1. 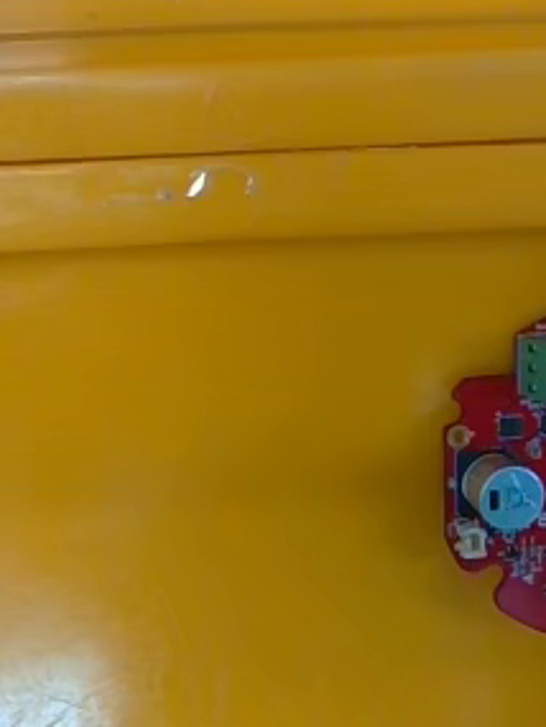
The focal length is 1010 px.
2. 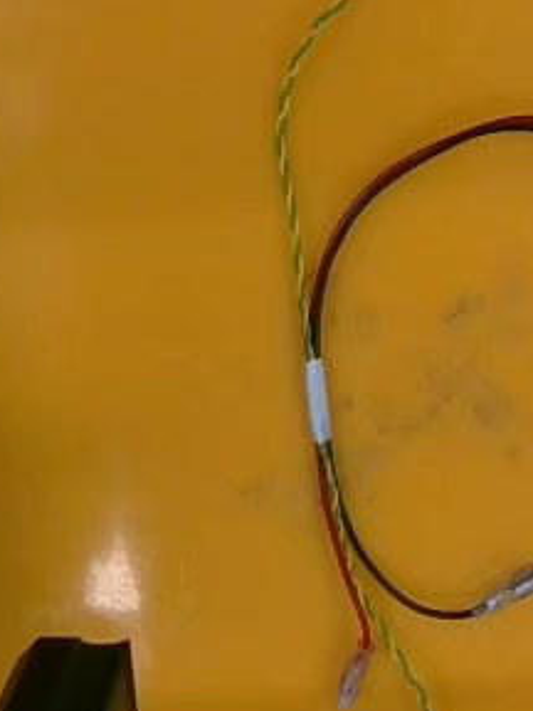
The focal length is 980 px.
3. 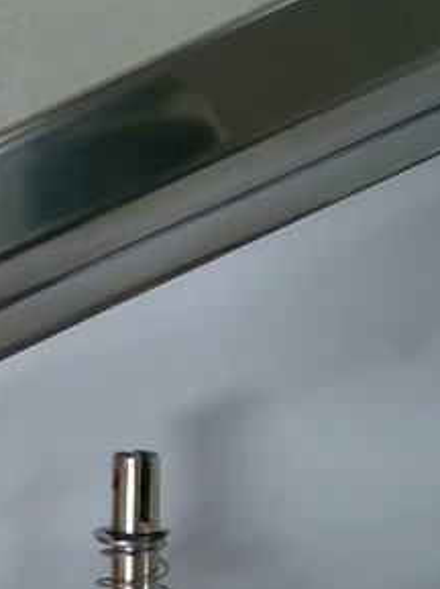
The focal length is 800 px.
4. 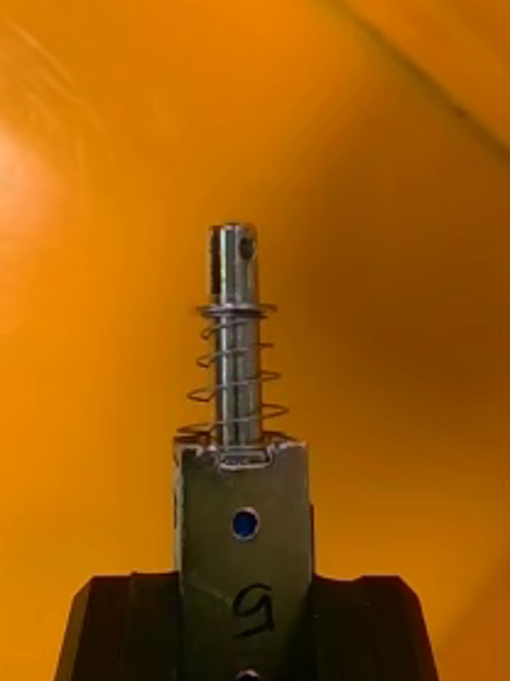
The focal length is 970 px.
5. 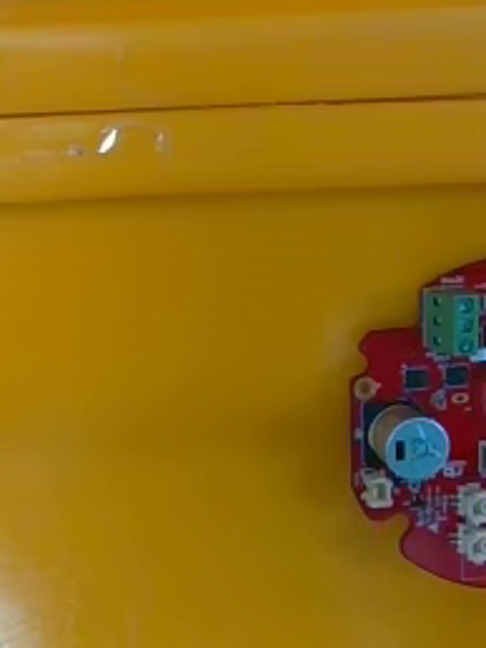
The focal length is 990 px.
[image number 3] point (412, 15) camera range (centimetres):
8.6
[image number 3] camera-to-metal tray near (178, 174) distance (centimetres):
8.5
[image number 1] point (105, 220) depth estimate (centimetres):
17.3
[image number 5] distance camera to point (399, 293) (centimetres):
26.3
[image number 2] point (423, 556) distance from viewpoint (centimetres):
27.4
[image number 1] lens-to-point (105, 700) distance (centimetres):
27.8
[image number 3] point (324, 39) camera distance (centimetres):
8.5
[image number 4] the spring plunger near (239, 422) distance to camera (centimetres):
10.7
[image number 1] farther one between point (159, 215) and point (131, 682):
point (131, 682)
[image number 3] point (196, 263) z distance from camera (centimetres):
11.5
